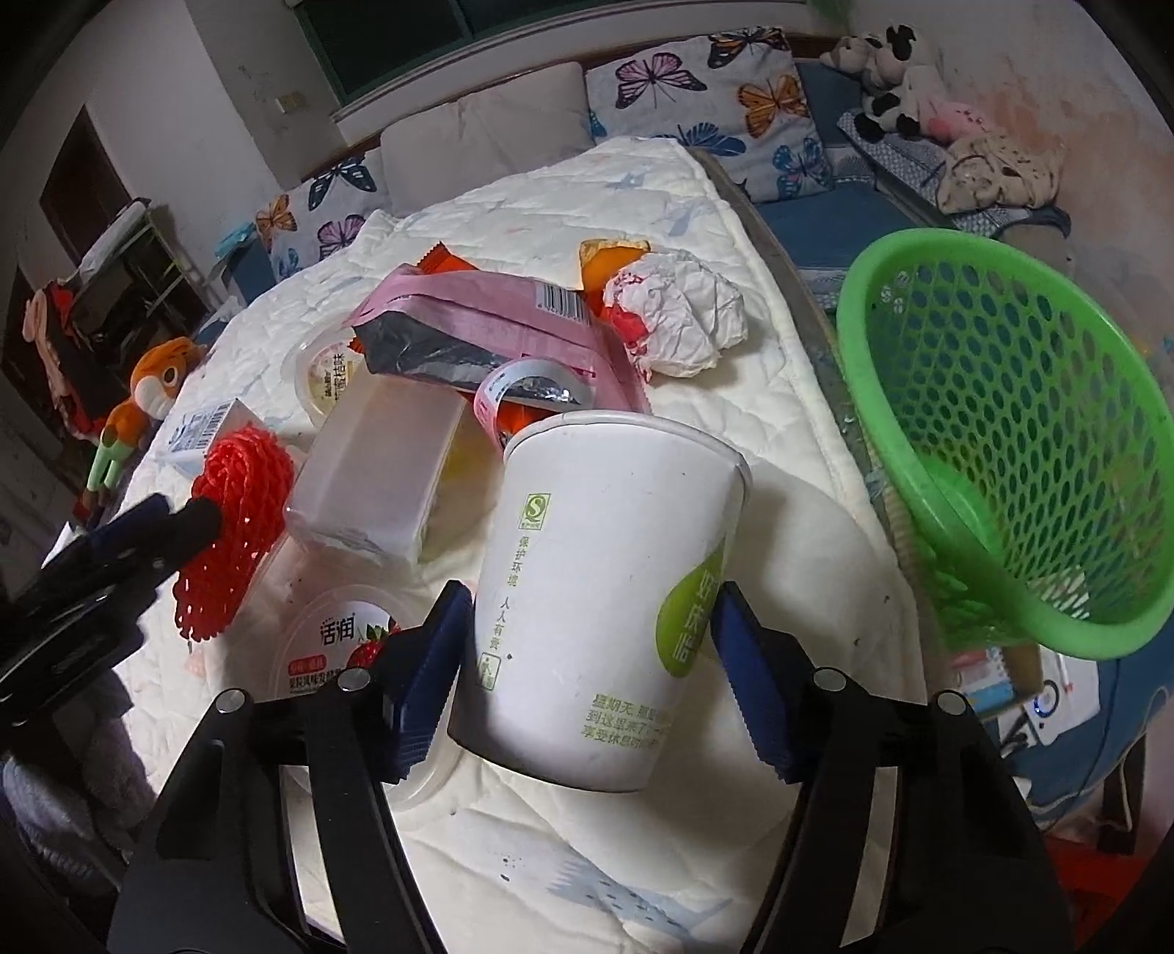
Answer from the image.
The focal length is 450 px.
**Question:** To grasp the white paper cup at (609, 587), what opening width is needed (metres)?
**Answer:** 0.055 m

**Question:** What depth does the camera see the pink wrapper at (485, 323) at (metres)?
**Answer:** 0.154 m

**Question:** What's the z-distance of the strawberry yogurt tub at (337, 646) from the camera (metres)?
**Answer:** 0.141 m

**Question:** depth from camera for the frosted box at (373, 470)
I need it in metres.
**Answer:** 0.151 m

